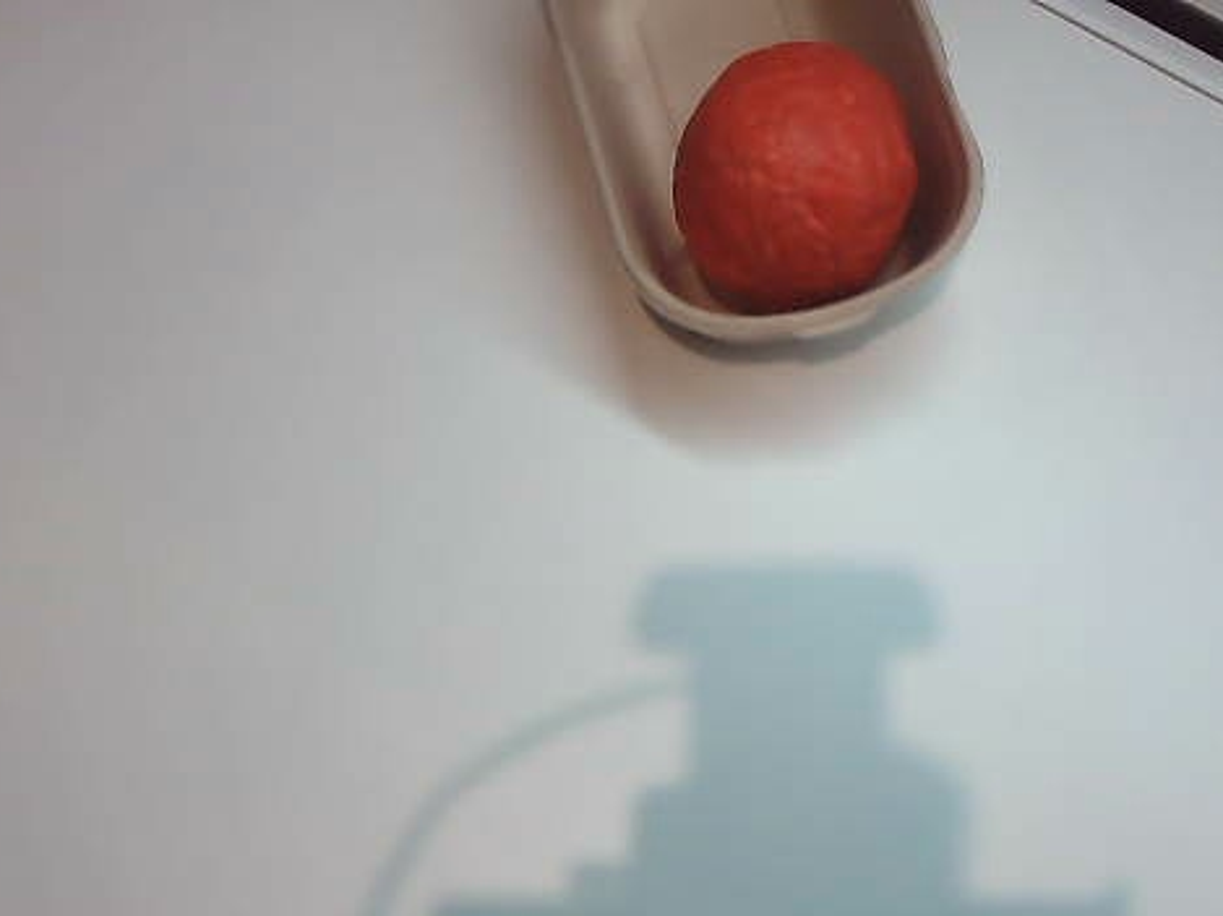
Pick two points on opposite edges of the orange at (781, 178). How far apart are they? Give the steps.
Real span ≈ 7.1 cm
Endpoints: (675, 205), (910, 146)
Span in the image = √((910 − 675)² + (205 − 146)²) = 242 px
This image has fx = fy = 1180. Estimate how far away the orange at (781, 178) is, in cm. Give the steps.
Distance from the camera = focal length × real span ÷ span in the image = 1180 × 7.1 ÷ 242 = 34.6 cm
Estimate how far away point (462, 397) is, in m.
0.394
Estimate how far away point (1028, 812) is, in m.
0.362
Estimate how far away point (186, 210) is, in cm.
41.1
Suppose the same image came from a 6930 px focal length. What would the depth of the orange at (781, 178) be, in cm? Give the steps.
Distance from the camera = focal length × real span ÷ span in the image = 6930 × 7.1 ÷ 242 = 203.3 cm
